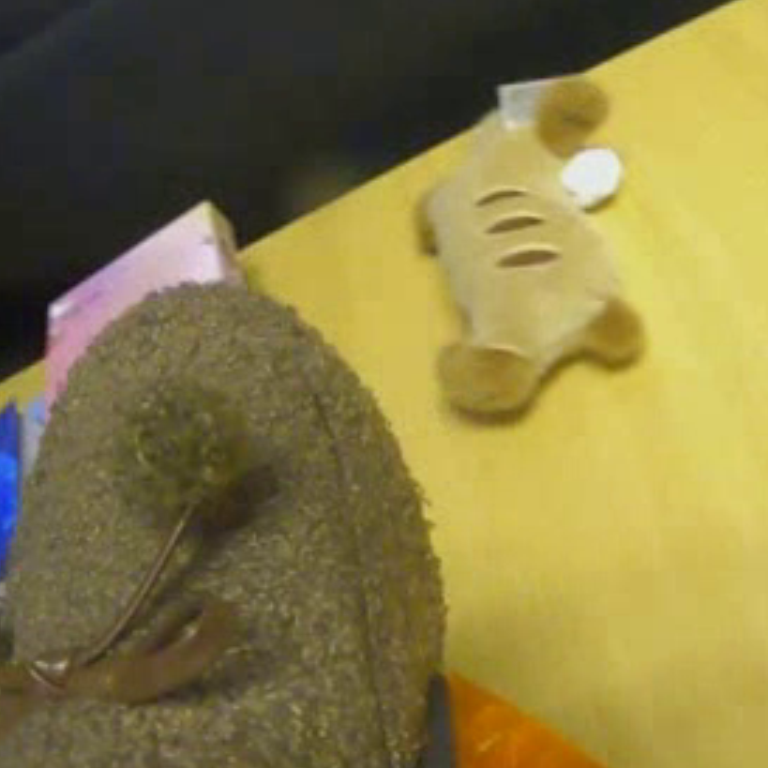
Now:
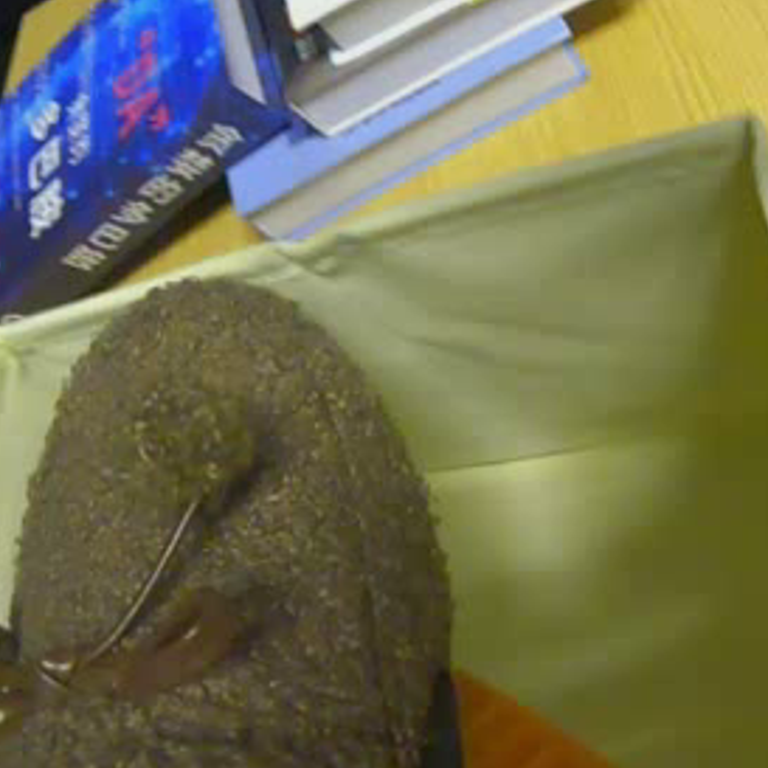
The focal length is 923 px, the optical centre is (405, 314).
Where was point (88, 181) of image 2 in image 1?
out of view
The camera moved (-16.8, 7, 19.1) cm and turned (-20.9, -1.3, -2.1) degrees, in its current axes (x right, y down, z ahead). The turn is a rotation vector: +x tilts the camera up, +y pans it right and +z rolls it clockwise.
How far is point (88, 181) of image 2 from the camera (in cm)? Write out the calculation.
Match in image 1: out of view, so can't triangulate
Estimated depth ≈ 42.8 cm
